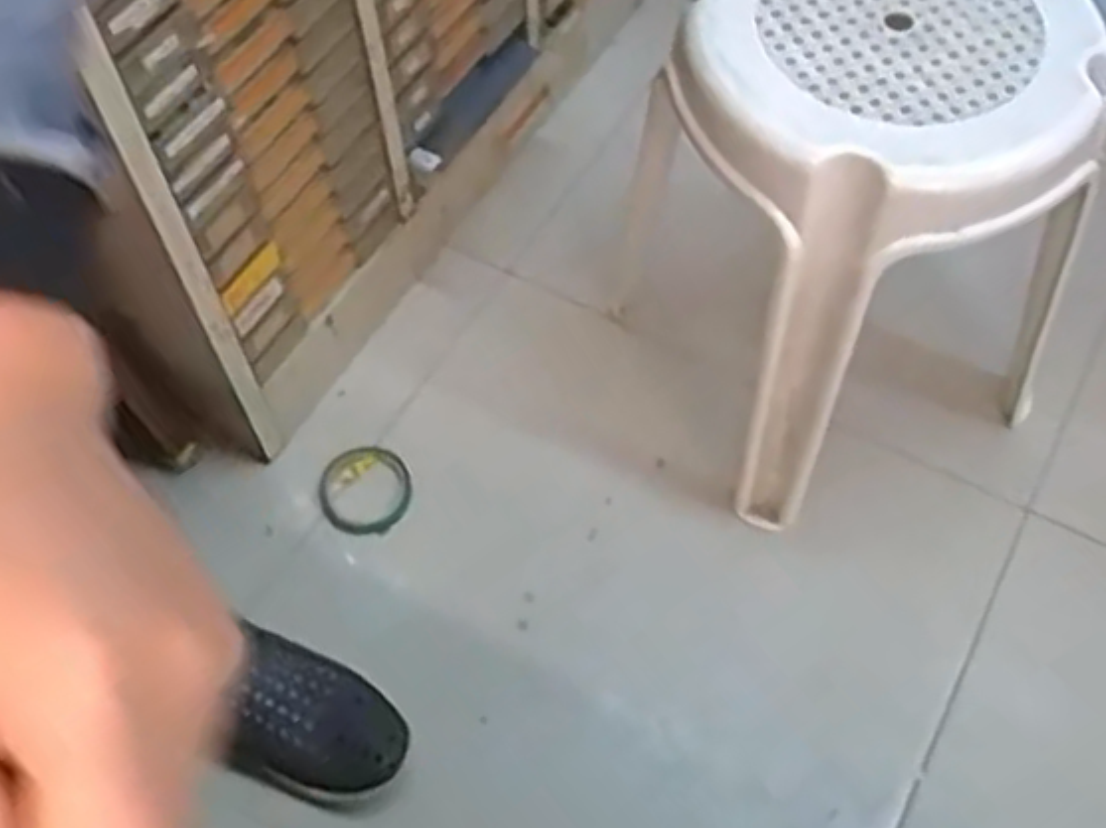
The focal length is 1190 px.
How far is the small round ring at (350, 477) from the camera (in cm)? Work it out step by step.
Opposite edges: (317, 490), (413, 490)
Real span ≈ 9.4 cm
Apparent span = 413 - 317 = 96 px
Depth = focal length · real span / apparent span = 1190 · 9.4 / 96 = 116.5 cm
